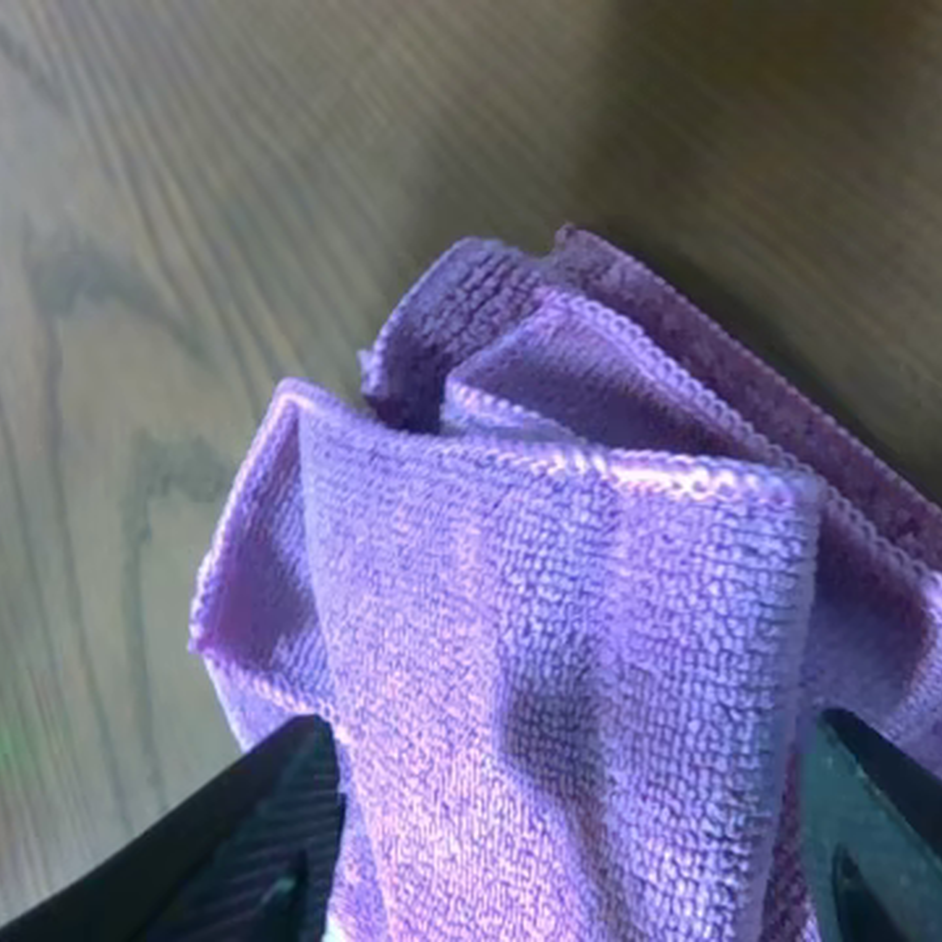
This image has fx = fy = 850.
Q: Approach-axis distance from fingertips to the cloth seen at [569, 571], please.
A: About 1.9 centimetres along the axis.
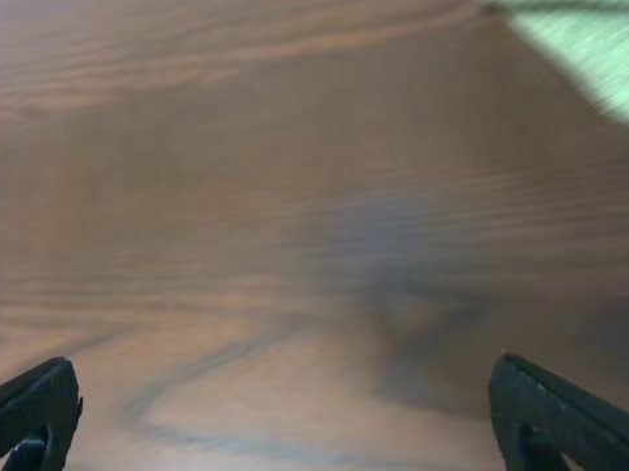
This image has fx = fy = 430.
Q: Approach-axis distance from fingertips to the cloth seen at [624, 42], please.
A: About 15.3 centimetres along the axis.
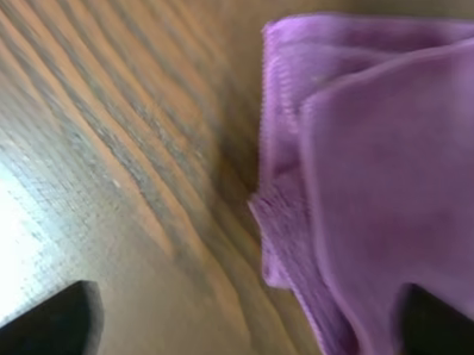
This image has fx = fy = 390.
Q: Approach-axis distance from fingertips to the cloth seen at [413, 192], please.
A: About 8.0 centimetres along the axis.
